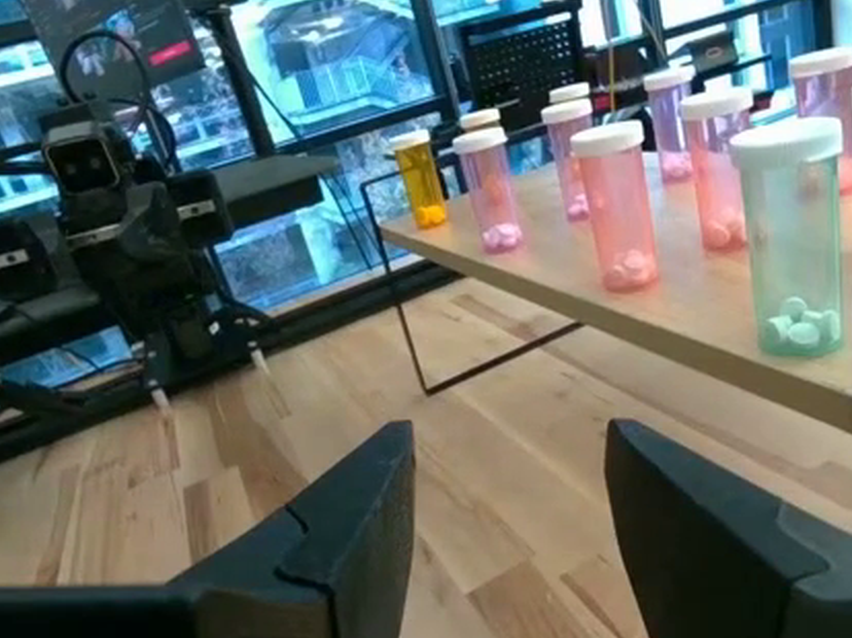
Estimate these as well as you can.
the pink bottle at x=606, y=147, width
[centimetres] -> 2.2 centimetres
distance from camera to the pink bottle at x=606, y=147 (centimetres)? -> 23.7 centimetres
